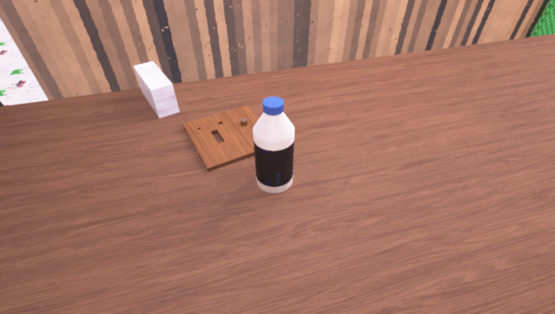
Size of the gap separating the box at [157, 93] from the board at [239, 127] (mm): 61 mm
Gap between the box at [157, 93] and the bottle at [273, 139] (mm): 278 mm
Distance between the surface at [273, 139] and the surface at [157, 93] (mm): 343 mm
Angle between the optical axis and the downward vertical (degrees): 48 degrees
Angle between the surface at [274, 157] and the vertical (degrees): 0 degrees
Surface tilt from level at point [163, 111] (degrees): 90 degrees
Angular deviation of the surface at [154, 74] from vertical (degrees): 90 degrees
